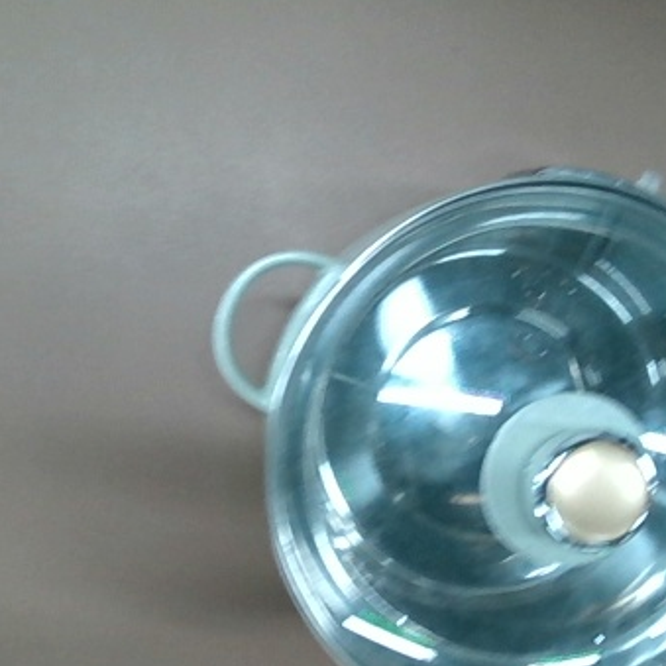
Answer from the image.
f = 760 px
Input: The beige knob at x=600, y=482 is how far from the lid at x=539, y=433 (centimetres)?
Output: 2.9 cm
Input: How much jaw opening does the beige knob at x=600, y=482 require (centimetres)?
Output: 3.7 cm
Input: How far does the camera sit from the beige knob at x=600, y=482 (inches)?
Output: 10.7 in
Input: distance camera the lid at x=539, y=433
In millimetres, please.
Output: 288 mm
